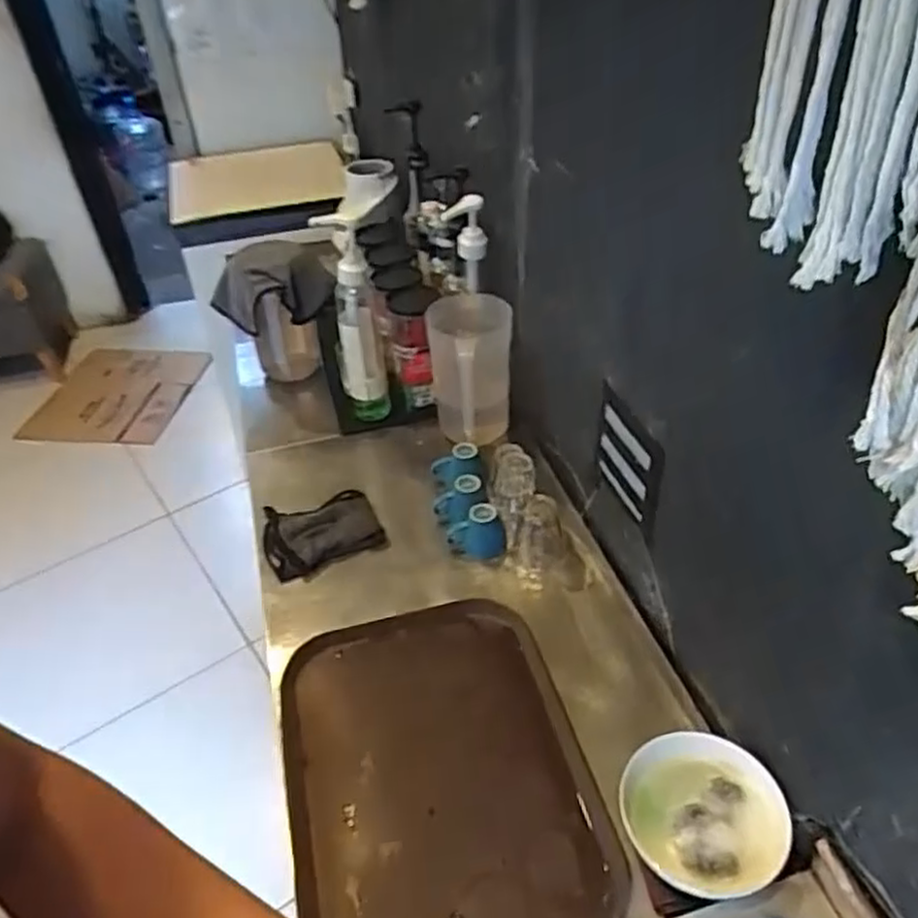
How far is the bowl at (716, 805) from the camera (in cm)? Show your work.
Edge pixels: (621, 815), (791, 815)
Actual size ≈ 16.0 cm
Size in pixels = 791 - 621 = 170 px
Focal length ≈ 730 px
Distance = focal length * actual size / size in pixels = 730 * 16.0 / 170 = 68.7 cm
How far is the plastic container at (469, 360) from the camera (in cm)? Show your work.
Edge pixels: (478, 293), (478, 446)
Actual size ≈ 24.5 cm
Size in pixels = 446 - 293 = 153 px
Distance = focal length * actual size / size in pixels = 730 * 24.5 / 153 = 116.9 cm
